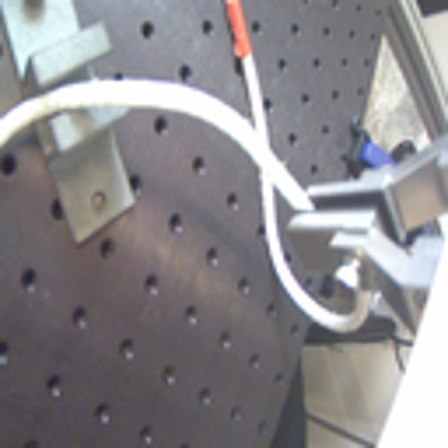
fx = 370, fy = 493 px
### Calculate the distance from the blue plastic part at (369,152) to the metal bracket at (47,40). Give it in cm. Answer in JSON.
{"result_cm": 20.9}

